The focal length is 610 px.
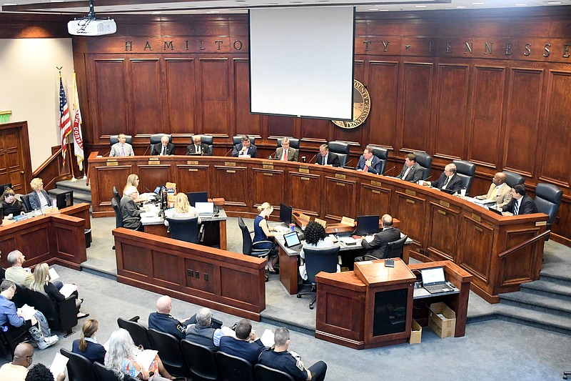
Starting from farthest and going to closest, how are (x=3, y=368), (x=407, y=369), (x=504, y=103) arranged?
(x=504, y=103) > (x=407, y=369) > (x=3, y=368)

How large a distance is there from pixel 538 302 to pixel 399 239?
2010mm

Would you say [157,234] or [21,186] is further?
[21,186]

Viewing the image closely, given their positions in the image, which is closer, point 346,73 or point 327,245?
point 327,245

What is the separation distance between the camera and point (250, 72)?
41.6 ft

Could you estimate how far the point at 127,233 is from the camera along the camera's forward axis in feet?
29.8

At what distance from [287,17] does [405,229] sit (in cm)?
477

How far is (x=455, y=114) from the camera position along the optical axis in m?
11.5

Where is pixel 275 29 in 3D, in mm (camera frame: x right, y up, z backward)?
(-205, 3174, -12078)

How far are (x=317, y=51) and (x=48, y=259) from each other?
6093 mm

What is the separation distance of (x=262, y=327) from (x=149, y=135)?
7275mm

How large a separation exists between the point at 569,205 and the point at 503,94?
7.34 ft

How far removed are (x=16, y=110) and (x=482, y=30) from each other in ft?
31.0

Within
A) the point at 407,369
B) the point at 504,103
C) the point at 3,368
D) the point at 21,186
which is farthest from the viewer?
the point at 21,186

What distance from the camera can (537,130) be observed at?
33.5 feet

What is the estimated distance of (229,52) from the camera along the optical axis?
13.5m

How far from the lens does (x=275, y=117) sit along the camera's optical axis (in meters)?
13.6

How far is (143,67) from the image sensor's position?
13.7m

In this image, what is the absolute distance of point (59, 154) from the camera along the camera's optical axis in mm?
13867

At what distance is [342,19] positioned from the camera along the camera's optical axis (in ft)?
36.6

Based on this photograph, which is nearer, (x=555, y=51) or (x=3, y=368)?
(x=3, y=368)

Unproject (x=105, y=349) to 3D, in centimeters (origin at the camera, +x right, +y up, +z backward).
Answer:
(-172, -152, -585)

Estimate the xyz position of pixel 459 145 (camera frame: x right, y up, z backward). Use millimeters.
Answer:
(3286, 850, -11555)
